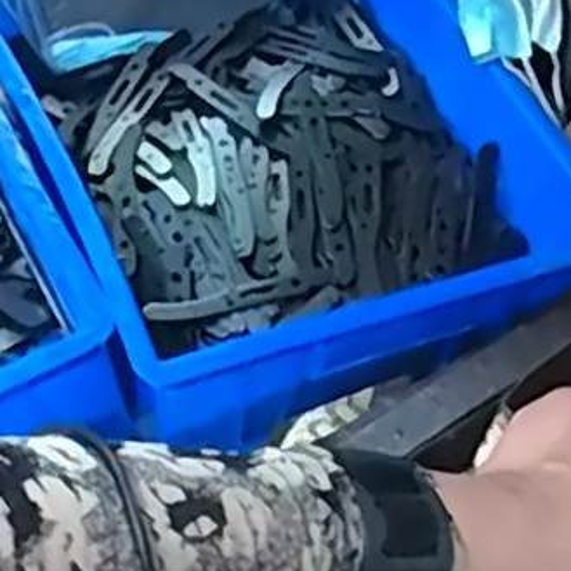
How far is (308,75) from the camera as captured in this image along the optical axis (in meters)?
0.741

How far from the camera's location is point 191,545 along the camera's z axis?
11.24 inches

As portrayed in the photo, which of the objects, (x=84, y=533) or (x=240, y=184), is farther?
(x=240, y=184)

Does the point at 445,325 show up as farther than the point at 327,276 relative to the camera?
No

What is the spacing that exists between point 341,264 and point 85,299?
18.6 cm

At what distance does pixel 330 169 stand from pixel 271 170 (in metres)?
0.041

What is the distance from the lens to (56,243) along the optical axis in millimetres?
582

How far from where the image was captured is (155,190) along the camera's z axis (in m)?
0.688

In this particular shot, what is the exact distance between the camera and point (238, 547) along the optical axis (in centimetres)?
29.5

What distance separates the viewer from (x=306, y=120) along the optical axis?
724 millimetres

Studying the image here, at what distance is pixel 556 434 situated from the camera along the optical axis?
0.410m

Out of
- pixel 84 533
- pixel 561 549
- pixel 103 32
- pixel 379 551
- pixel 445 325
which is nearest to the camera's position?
pixel 84 533

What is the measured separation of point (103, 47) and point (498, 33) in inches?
11.57

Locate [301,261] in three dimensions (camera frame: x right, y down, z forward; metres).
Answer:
(0.010, -0.016, 0.667)

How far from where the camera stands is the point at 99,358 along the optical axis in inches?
21.23

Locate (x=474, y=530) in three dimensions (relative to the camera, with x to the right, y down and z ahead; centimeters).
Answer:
(6.7, 8.7, 35.7)

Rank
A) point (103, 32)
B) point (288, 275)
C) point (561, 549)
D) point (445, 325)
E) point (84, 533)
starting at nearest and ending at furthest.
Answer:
point (84, 533) → point (561, 549) → point (445, 325) → point (288, 275) → point (103, 32)

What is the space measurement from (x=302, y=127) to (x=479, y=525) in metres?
0.419

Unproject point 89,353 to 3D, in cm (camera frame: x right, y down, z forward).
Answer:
(-10.6, 3.7, 53.8)

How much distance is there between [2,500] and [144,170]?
0.459m

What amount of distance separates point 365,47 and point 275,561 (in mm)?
520

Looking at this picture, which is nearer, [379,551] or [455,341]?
[379,551]

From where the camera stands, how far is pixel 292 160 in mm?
709
